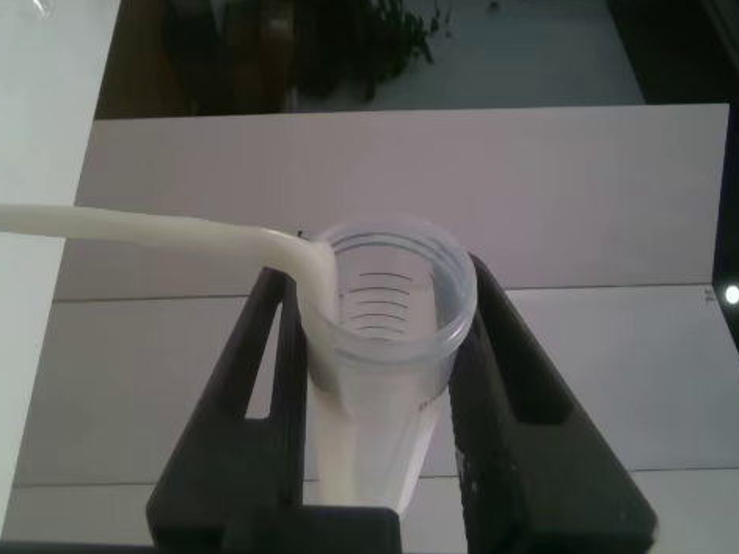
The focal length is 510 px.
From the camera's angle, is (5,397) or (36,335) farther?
(36,335)

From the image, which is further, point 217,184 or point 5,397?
point 217,184

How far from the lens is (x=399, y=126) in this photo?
1.115 metres

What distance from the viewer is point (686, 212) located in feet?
4.021

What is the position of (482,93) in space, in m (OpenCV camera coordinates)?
(0.807, -1.325, 3.759)

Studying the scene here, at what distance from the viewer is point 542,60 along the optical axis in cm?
392.2

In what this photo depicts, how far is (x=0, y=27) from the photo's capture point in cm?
27.9

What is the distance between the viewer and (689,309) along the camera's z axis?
1.222 m

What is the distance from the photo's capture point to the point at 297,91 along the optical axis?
376.3 centimetres

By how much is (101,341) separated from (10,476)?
34.43 inches

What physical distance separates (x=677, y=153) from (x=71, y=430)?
1433mm

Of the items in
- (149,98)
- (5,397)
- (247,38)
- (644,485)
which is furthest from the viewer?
(247,38)

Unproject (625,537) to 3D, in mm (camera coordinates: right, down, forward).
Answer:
(32, 32, 65)

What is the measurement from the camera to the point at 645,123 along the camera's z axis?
1.184 m

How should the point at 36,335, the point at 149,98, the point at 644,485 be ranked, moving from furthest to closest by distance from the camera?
the point at 149,98 → the point at 644,485 → the point at 36,335

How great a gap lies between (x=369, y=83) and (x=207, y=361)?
314.2 cm

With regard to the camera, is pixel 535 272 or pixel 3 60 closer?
pixel 3 60

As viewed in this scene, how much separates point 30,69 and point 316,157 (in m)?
0.812

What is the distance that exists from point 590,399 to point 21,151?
1.103 m

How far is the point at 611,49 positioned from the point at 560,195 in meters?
3.508

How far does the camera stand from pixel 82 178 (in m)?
1.063

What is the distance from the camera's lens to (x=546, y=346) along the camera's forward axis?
1.146 metres

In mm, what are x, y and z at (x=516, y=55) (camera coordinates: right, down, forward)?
(1098, -1660, 3921)
